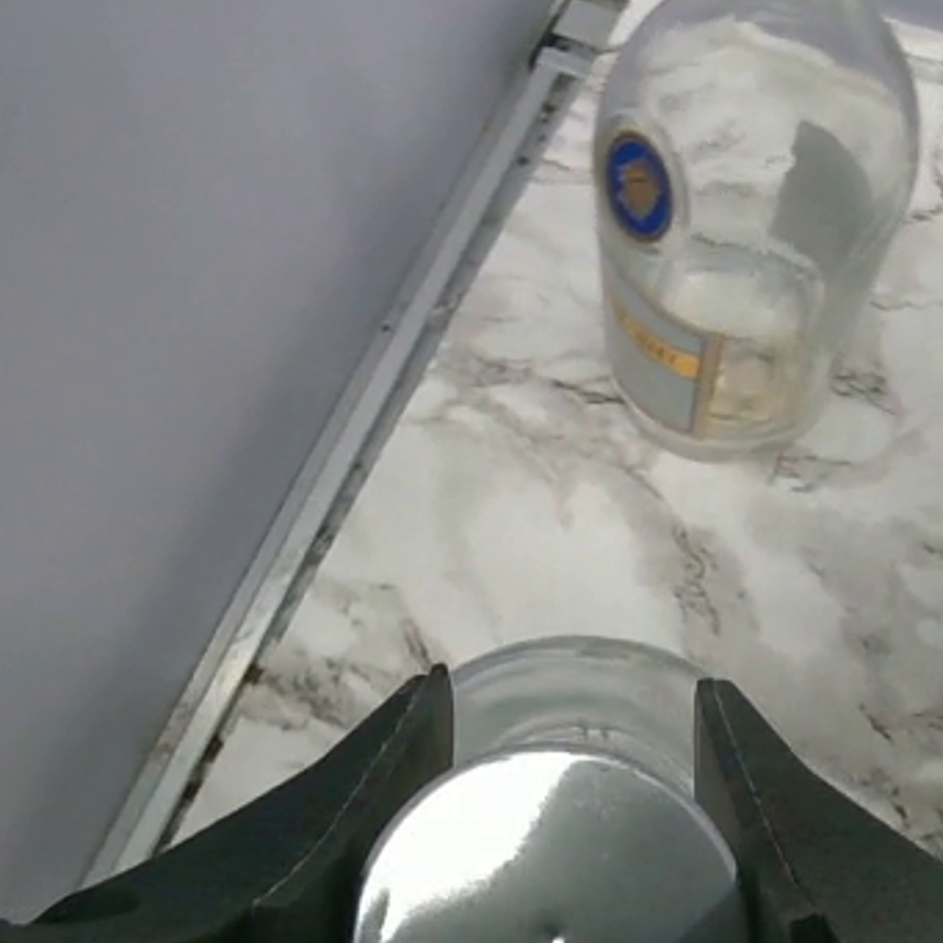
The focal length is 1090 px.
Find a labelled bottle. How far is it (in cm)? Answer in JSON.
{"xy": [759, 123], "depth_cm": 25.3}
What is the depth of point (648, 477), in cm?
40.5
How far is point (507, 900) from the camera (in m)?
0.09
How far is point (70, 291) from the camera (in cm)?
27.6
